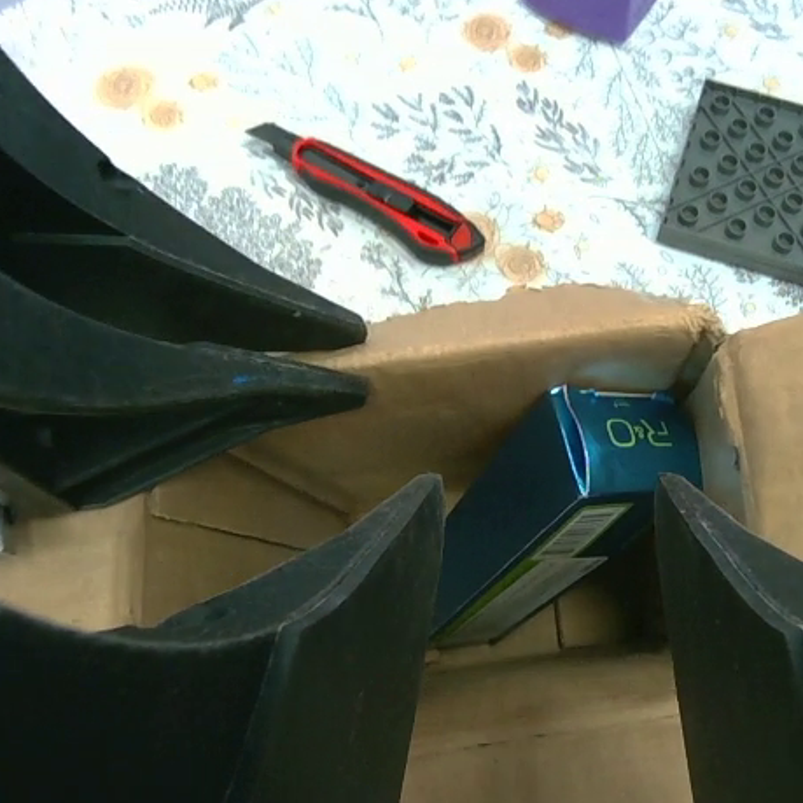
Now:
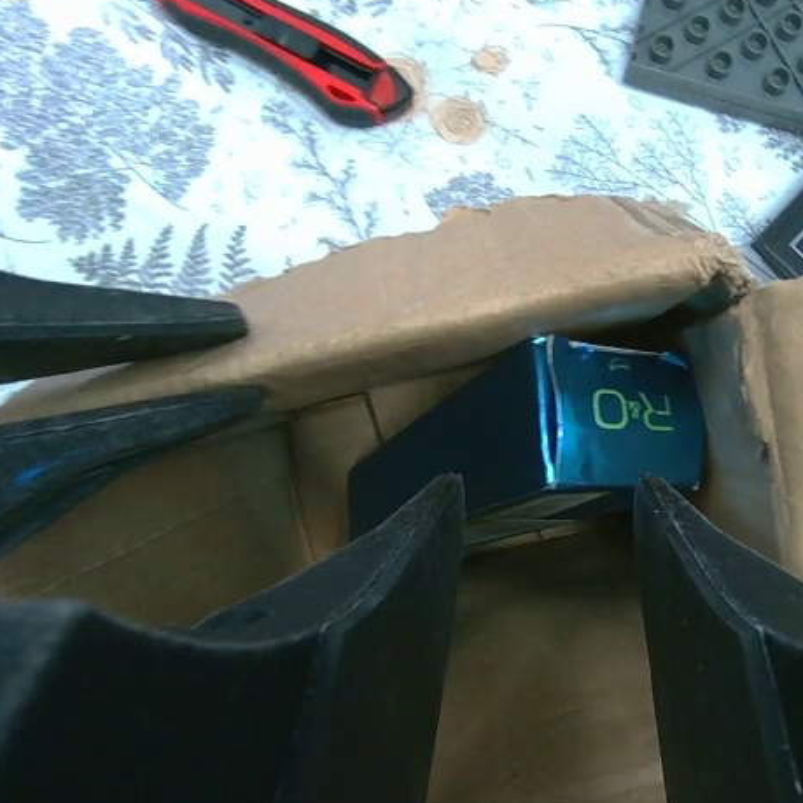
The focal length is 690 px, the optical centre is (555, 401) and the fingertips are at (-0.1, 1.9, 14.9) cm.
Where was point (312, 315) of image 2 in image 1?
[411, 336]
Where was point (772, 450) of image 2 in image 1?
[741, 452]
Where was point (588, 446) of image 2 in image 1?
[608, 461]
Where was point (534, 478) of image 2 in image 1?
[570, 493]
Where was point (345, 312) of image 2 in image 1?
[435, 335]
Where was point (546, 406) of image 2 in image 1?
[569, 433]
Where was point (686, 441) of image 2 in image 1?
[684, 455]
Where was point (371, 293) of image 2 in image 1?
[455, 327]
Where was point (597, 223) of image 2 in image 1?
[619, 297]
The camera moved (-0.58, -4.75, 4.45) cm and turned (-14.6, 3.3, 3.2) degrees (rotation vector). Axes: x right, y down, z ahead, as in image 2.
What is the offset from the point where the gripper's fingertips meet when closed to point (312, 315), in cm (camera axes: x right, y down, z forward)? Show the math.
In image 1: (411, 336)
Lens distortion: small
With the camera's turn undone = (411, 336) rotated by (14.6, -3.3, -3.2) degrees = (350, 158)
Parallax in y = 158 - 315 = -157 px
Pixels from centre = 158 - 401 = -243 px
Depth = (focal length * move down - pixels from centre * move ahead) / parallax = (690 * (-4.75) - (-243) * 4.45) / (-157) = (-3277.5 - (-1081.35)) / (-157) = -2196.15 / (-157) = 14.0 cm
Right of the camera = (x - centre x) * depth / focal length = (312 - 555) * 14.0 / 690 = -4.9 cm
Down from the camera = (y - centre y) * depth / focal length = (315 - 401) * 14.0 / 690 = -1.7 cm
Offset = (right, down, depth) - fingertips = (-4.9, -1.7, 14.0) - (-0.1, 1.9, 14.9) = (-4.8, -3.6, -0.9) cm
Would closing now pinch that exact spot? no
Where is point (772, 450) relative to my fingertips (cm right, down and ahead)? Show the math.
In image 1: (741, 452)
Lens distortion: small
With the camera's turn undone = (741, 452) rotated by (14.6, -3.3, -3.2) degrees = (699, 266)
Parallax in y = 266 - 450 = -184 px
Pixels from centre = 266 - 401 = -135 px
Depth = (focal length * move down - pixels from centre * move ahead) / parallax = (690 * (-4.75) - (-135) * 4.45) / (-184) = (-3277.5 - (-600.75)) / (-184) = -2676.75 / (-184) = 14.5 cm
Right of the camera = (x - centre x) * depth / focal length = (772 - 555) * 14.5 / 690 = 4.6 cm
Down from the camera = (y - centre y) * depth / focal length = (450 - 401) * 14.5 / 690 = 1.0 cm
Offset = (right, down, depth) - fingertips = (4.6, 1.0, 14.5) - (-0.1, 1.9, 14.9) = (4.7, -0.9, -0.4) cm
Would closing now pinch that exact spot? maybe
